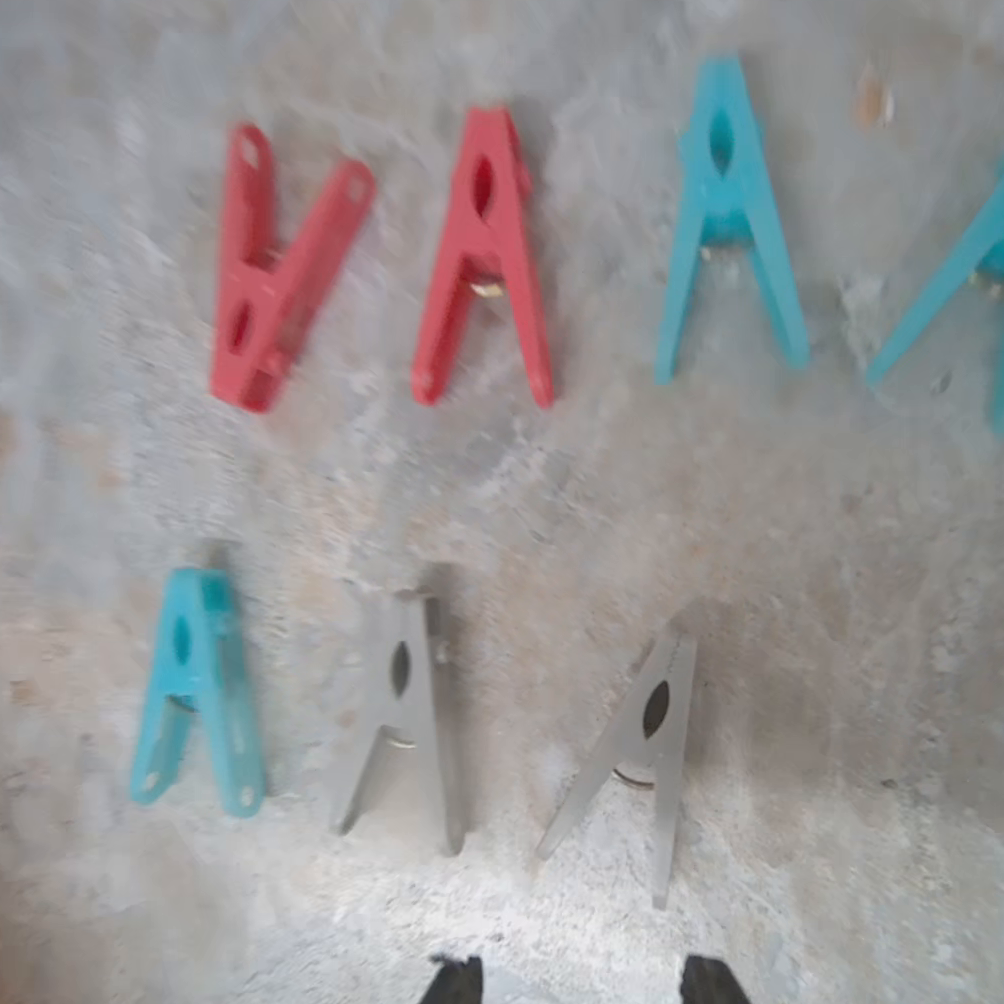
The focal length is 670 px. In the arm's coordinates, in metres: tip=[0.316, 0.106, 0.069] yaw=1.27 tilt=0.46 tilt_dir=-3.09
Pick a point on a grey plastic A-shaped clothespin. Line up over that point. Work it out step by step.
Grey plastic A-shaped clothespin: pixel (646, 729)
Where the gripper would land: (629, 830)
Error right in the picture ≈ 0.004 m
Error up in the picture ≈ 0.023 m
Picture right, in the arm's axes = (cos(yaw), sin(yaw)) = (cos(1.27), sin(1.27)) = (0.296, 0.955)
Picture up, in the arm's axes = (-sin(yaw), cos(yaw)) = (-0.955, 0.296)
Move = error right * picture right + error up * picture up = 0.004 * (0.296, 0.955) + 0.023 * (-0.955, 0.296) = (-0.021, 0.011) m
Goal = tip + move = (0.316, 0.106) + (-0.021, 0.011) = (0.295, 0.117) m
Length of the move = sqrt((-0.021)^2 + 0.011^2) = 0.024 m
Lined up before moving (within 0.02 m)? 0.024 >= 0.02, so no
